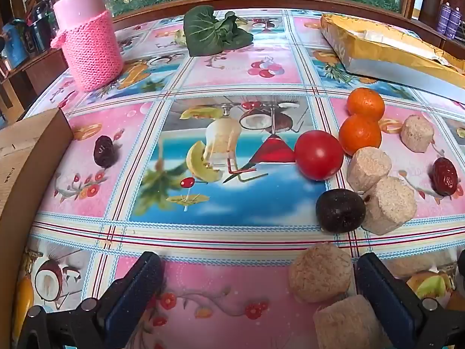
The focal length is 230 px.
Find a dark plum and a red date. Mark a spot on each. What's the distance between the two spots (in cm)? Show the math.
Dark plum: pixel (340, 211), depth ≈ 11.1 cm
Red date: pixel (445, 171), depth ≈ 13.0 cm
Difference in the image plane ≈ 10.0 cm
Depth difference = 13.0 − 11.1 = 1.9 cm
Total distance = √(difference in the image plane² + depth difference²) = √(10.0² + 1.9²) = 10.2 cm
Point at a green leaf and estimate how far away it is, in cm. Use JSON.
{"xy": [210, 31], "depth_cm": 26.1}
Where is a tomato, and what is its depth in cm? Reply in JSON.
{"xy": [319, 154], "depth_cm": 12.9}
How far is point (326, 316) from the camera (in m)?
0.08
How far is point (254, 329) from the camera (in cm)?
9.3
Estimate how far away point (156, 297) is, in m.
0.10
